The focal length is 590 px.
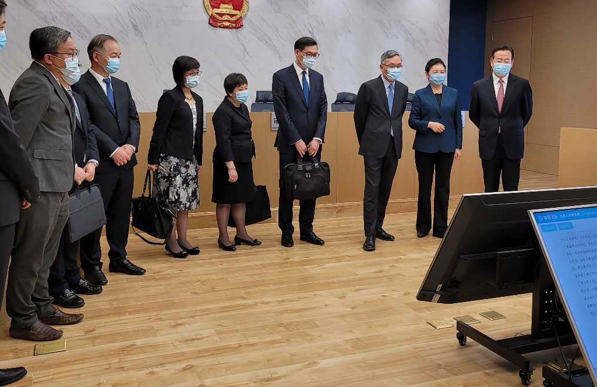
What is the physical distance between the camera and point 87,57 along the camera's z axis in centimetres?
817

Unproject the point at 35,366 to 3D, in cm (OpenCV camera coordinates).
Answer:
(-125, 82, 281)

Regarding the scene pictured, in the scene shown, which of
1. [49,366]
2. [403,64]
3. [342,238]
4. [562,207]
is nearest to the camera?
[562,207]

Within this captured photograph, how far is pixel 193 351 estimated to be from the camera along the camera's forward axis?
3.00 metres

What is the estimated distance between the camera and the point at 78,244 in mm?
3951

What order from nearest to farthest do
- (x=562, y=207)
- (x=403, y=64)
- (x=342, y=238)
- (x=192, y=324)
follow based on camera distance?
1. (x=562, y=207)
2. (x=192, y=324)
3. (x=342, y=238)
4. (x=403, y=64)

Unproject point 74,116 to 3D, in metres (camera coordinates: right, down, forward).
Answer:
(-1.20, -0.42, 3.17)

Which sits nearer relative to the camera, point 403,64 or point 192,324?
point 192,324

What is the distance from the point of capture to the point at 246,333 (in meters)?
3.23

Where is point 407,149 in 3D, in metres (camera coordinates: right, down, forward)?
(1.23, -0.49, 6.69)

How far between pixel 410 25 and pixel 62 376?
8.81 m

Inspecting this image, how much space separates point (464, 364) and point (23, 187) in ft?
7.00

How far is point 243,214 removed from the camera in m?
5.23

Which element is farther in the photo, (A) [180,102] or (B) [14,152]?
(A) [180,102]

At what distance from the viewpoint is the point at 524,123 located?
539cm

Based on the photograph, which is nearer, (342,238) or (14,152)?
(14,152)

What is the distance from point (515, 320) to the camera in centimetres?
344

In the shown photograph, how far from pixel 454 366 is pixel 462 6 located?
32.2 feet

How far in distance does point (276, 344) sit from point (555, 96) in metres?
8.59

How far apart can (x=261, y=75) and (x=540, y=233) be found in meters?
7.48

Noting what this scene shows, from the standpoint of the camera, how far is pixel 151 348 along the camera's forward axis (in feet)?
9.95

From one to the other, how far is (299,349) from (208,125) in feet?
10.9

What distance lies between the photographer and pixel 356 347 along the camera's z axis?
305 cm
